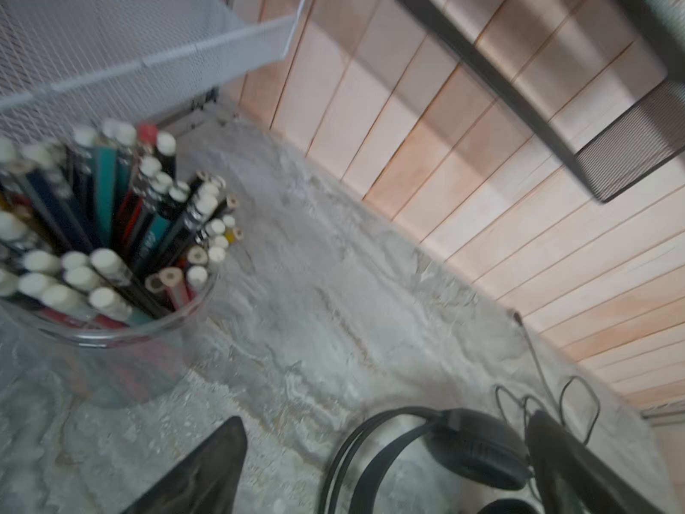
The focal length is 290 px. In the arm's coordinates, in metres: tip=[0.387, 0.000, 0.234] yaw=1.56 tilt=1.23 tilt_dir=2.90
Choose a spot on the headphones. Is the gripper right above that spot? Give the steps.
Headphones: pixel (472, 441)
Going straight down, the gripper lands at: (235, 487)
Offset right in the picture ≈ 0.197 m
Offset up in the picture ≈ 0.036 m
Picture right, in the arm's axes = (cos(yaw), sin(yaw)) = (cos(1.56), sin(1.56)) = (0.011, 1.000)
Picture up, in the arm's axes = (-sin(yaw), cos(yaw)) = (-1.000, 0.011)
Move = offset right × picture right + offset up × picture up = 0.197 × (0.011, 1.000) + 0.036 × (-1.000, 0.011) = (-0.034, 0.197) m
Target = tip + move = (0.387, 0.000) + (-0.034, 0.197) = (0.353, 0.197) m
Length of the move = √((-0.034)² + 0.197²) = 0.200 m
Lined up (within 0.02 m)? 0.200 ≥ 0.02, so no
